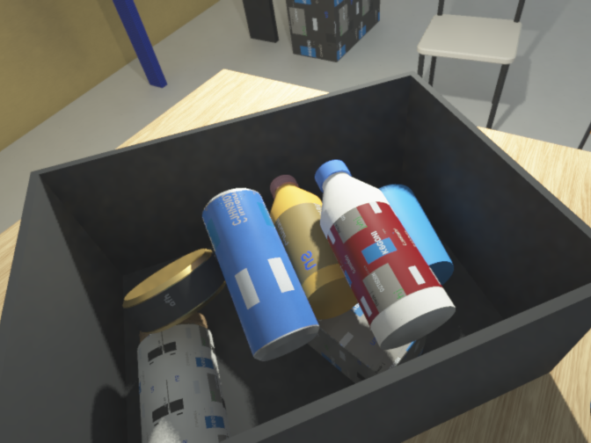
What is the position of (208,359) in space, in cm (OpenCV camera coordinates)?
(-7.7, 12.6, 36.7)

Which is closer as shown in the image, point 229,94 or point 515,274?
point 515,274

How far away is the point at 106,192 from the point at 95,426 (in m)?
0.21

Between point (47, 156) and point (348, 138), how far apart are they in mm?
2426

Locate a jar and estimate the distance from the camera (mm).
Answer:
(181, 386), 336 mm

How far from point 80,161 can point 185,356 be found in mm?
208

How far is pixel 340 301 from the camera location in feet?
1.11

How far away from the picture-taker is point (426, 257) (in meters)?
0.38

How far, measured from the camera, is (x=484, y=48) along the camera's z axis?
1.72 meters

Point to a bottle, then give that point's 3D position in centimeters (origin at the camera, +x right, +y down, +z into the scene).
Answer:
(380, 260), at (5.9, 2.7, 26.7)

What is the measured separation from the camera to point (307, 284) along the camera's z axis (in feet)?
1.05

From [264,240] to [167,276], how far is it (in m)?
0.09

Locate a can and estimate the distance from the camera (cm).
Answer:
[259, 274], 29.5 cm

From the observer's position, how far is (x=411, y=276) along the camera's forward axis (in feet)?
0.84

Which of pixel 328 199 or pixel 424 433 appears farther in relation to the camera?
pixel 424 433

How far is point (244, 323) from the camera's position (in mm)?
293

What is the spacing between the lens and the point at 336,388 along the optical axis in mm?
379

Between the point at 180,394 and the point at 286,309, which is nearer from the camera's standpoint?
the point at 286,309

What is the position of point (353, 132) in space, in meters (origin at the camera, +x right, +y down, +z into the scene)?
(0.069, -0.105, 0.460)

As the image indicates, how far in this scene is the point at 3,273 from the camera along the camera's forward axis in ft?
1.79
